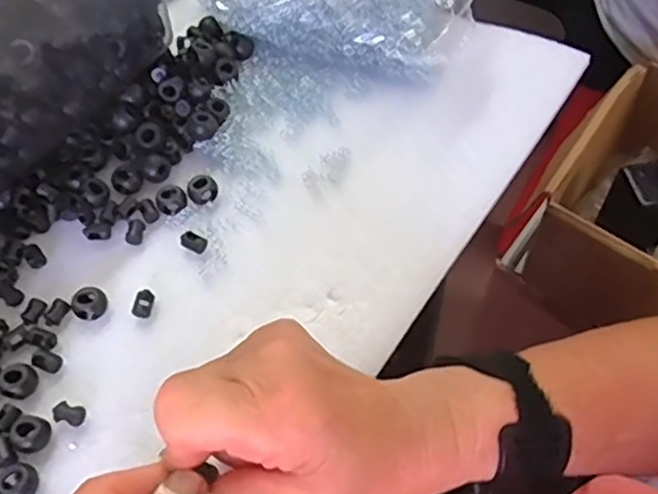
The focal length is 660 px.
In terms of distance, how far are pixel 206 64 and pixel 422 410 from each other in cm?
27.5

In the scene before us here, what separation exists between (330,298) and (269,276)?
1.45 inches

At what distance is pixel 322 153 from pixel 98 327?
0.166 m

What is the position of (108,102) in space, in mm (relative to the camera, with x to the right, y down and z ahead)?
(-139, -91, 426)

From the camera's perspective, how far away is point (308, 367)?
9.72 inches

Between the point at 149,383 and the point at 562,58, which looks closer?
the point at 149,383

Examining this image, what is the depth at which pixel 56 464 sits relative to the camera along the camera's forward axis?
31.4 cm

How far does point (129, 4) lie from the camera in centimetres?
40.9

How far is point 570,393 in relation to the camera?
0.291 m

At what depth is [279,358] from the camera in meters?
0.244

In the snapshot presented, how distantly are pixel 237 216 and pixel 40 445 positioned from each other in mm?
157

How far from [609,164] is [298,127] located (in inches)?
19.86

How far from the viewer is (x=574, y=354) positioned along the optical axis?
313mm

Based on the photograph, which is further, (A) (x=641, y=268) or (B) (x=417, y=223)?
(A) (x=641, y=268)

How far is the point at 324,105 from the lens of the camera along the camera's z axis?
0.433 m

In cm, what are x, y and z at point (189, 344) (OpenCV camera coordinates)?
(-7.3, 5.1, 34.8)

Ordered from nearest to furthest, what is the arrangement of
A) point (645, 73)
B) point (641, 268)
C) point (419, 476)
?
point (419, 476) < point (641, 268) < point (645, 73)

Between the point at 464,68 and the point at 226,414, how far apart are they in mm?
308

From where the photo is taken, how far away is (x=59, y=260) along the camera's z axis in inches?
14.83

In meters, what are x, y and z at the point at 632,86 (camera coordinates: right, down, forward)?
(0.314, -0.164, 0.674)

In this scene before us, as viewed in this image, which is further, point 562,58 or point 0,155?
point 562,58

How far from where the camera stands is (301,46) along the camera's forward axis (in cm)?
45.1

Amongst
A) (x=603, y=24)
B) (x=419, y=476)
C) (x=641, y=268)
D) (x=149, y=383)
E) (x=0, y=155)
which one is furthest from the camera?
(x=603, y=24)
